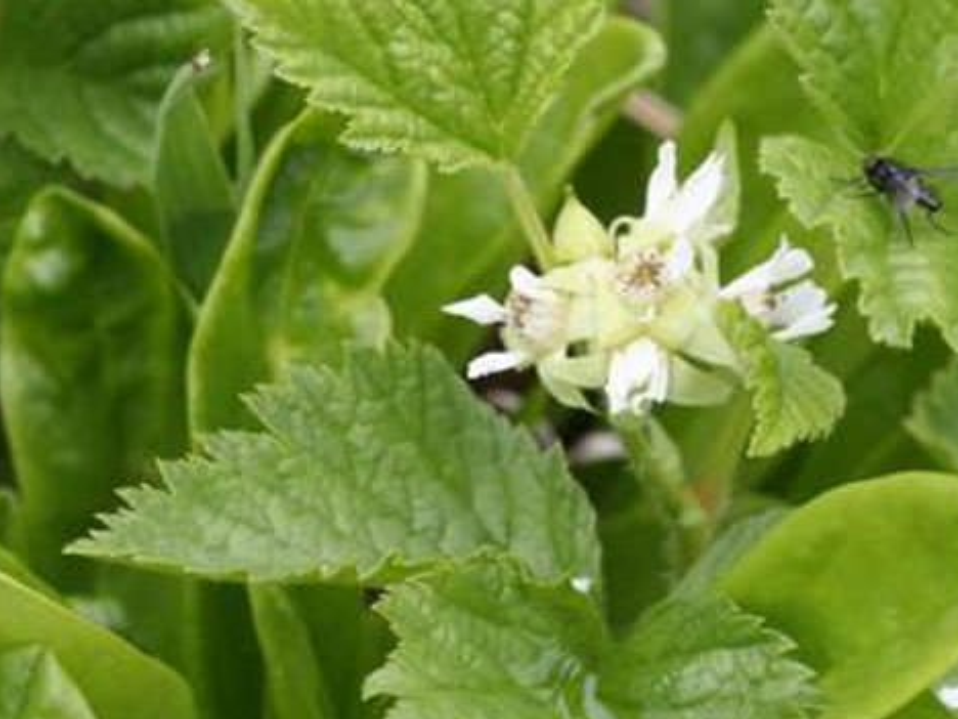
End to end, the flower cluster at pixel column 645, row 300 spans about one inch.
